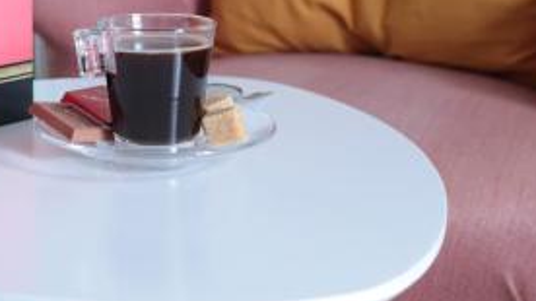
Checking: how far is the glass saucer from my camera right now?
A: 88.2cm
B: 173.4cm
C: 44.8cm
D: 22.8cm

A

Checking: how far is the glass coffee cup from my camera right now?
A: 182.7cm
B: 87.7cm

B

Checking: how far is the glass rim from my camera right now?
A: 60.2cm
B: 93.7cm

B

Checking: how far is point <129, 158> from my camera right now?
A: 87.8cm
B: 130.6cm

A

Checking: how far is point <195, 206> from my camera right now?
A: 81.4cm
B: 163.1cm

A

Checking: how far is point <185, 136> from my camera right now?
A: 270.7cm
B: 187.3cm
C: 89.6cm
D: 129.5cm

C

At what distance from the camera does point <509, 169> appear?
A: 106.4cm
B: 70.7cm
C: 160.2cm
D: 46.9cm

A

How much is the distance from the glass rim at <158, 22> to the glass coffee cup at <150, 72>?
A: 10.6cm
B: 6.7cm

B

